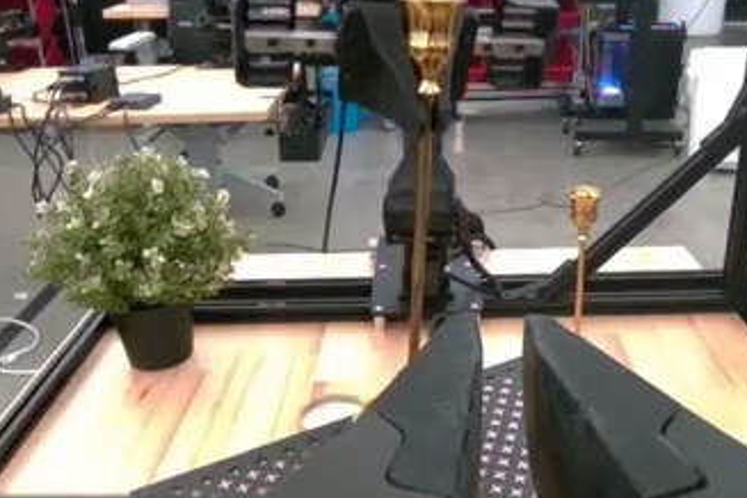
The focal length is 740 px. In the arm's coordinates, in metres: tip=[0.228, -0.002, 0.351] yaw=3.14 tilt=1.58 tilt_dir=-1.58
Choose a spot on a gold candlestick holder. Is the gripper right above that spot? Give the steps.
Gold candlestick holder: pixel (428, 5)
Spot straight below the gripper: below the picture
Gap right in the picture ≈ -0.014 m
Gap up in the picture ≈ 0.254 m
Picture right, in the arm's axes = (cos(yaw), sin(yaw)) = (cos(3.14), sin(3.14)) = (-1.000, 0.002)
Picture up, in the arm's axes = (-sin(yaw), cos(yaw)) = (-0.002, -1.000)
Move = gap right × picture right + gap up × picture up = -0.014 × (-1.000, 0.002) + 0.254 × (-0.002, -1.000) = (0.013, -0.254) m
Goal = tip + move = (0.228, -0.002) + (0.013, -0.254) = (0.241, -0.256) m
Length of the move = √(0.013² + (-0.254)²) = 0.254 m
Lined up (within 0.02 m)? 0.254 ≥ 0.02, so no
